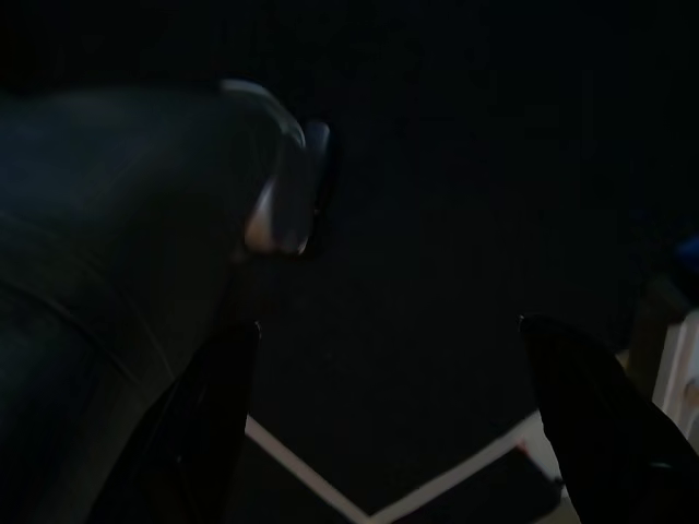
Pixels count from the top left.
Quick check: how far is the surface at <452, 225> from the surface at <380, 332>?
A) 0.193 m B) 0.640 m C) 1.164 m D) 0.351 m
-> A) 0.193 m
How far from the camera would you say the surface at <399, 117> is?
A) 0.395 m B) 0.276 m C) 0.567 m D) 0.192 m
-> C) 0.567 m
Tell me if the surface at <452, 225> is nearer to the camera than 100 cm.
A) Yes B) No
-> A) Yes
